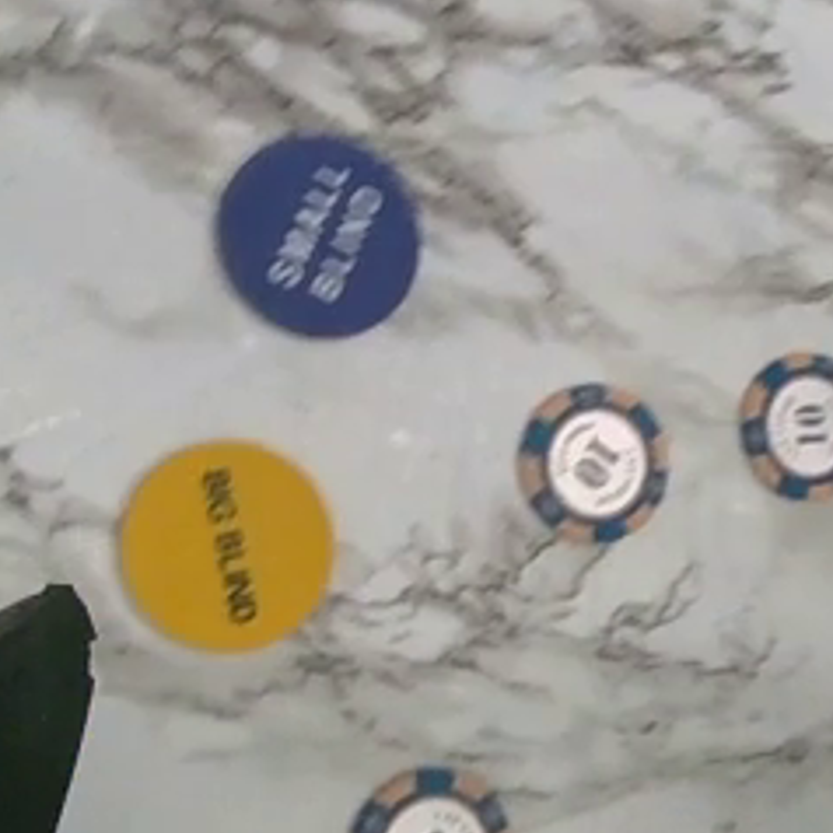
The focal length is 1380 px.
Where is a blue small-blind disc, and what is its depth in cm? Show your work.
Pixel: (313, 218)
Opposite edges: (218, 238), (418, 238)
Apparent span = 418 − 218 = 200 px
Actual span ≈ 4.7 cm
Distance = focal length × actual span / apparent span = 1380 × 4.7 / 200 = 32.4 cm
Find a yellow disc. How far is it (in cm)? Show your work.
Pixel: (229, 530)
Opposite edges: (120, 546), (330, 546)
Apparent span = 330 − 120 = 210 px
Actual span ≈ 4.6 cm
Distance = focal length × actual span / apparent span = 1380 × 4.6 / 210 = 30.2 cm
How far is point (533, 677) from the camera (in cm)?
33.9
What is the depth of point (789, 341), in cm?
37.3
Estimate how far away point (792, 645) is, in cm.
36.9
